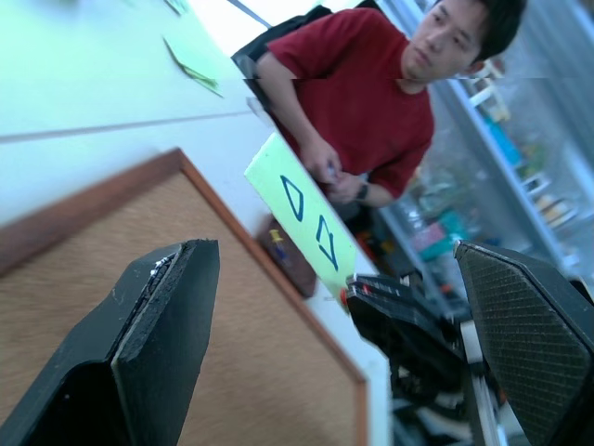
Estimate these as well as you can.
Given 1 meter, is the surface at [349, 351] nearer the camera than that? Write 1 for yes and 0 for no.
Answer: 1
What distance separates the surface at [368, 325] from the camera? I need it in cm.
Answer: 17 centimeters
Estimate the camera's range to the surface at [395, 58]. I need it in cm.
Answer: 89 centimeters
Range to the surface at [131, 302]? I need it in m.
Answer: 0.06 meters
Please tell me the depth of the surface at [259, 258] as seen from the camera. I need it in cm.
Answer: 34 centimeters
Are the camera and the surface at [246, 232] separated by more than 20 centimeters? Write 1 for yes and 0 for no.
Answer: 1
